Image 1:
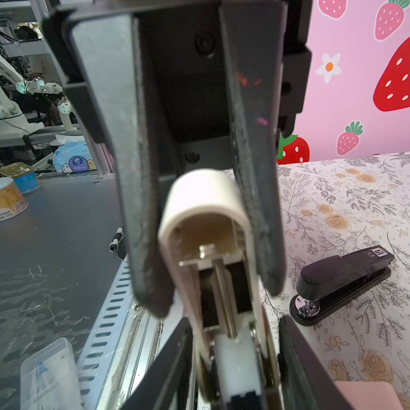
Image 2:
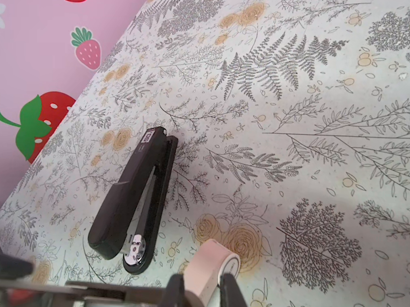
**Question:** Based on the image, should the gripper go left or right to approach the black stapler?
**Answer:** left

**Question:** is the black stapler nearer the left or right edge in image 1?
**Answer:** right

